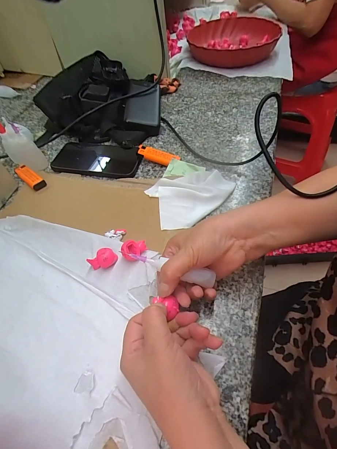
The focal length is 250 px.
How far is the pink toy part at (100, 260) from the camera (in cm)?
31.1
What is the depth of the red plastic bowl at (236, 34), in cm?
70.4
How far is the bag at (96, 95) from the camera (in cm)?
56.0
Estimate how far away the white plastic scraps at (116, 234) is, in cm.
34.7
